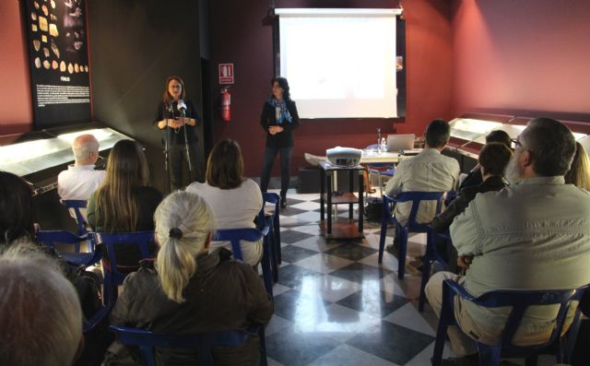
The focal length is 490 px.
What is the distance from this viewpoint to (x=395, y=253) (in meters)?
4.22

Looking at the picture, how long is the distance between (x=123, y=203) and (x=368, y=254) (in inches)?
91.8

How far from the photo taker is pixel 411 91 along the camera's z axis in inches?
297

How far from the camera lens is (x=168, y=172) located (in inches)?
242

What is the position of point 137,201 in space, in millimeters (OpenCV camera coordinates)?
(-815, 96, 2531)

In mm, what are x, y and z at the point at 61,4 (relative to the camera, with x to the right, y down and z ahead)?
(-2544, -1947, 5312)

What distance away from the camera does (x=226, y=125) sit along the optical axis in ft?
24.1

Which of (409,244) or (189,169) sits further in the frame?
(189,169)

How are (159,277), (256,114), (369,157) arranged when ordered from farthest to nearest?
(256,114) → (369,157) → (159,277)

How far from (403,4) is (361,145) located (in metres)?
2.17

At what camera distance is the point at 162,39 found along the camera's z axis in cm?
637

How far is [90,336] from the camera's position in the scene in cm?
165

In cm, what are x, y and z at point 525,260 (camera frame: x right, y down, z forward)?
(84, 28, 177)

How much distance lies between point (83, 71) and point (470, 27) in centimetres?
517

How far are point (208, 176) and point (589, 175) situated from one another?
1991 millimetres

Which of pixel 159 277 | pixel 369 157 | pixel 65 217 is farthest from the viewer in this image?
pixel 369 157

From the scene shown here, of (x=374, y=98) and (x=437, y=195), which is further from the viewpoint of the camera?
(x=374, y=98)

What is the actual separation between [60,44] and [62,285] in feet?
17.3

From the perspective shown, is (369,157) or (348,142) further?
(348,142)

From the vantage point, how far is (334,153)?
4445 millimetres

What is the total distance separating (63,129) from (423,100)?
5146 millimetres

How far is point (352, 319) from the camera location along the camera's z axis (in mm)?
2994

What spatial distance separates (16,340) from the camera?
27.2 inches
